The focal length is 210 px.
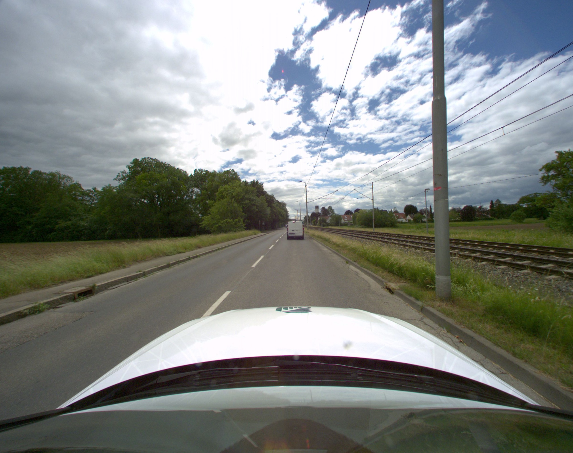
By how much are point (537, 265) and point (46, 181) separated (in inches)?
3964

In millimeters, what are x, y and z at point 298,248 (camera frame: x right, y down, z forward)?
(498, 1483, 13577)

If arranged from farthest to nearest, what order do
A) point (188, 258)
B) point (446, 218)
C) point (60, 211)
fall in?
point (60, 211), point (188, 258), point (446, 218)

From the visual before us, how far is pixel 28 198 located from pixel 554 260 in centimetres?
10675

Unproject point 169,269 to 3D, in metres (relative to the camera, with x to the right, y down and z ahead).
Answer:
(-4.75, 1.71, 8.41)

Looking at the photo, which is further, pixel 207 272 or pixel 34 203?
pixel 34 203

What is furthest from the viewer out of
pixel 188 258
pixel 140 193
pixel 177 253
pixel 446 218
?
pixel 140 193

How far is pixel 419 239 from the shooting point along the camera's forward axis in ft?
57.6

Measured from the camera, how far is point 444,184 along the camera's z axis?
3.83 metres

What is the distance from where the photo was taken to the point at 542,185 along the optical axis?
69.9 ft

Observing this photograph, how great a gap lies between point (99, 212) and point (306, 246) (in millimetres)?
75926

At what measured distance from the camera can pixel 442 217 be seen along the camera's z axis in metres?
3.81

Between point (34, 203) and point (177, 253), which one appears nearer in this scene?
point (177, 253)

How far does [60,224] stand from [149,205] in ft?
77.8

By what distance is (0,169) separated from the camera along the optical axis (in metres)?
64.9

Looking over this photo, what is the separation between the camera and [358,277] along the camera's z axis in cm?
618

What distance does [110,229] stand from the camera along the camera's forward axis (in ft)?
205

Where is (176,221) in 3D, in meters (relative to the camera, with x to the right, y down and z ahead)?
(-31.25, -0.95, 58.71)

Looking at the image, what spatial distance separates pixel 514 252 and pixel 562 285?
5.31m

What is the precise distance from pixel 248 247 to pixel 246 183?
4995 centimetres

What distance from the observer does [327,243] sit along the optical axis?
50.3 ft

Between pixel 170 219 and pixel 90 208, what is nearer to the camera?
pixel 170 219

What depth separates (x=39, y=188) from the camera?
210 ft
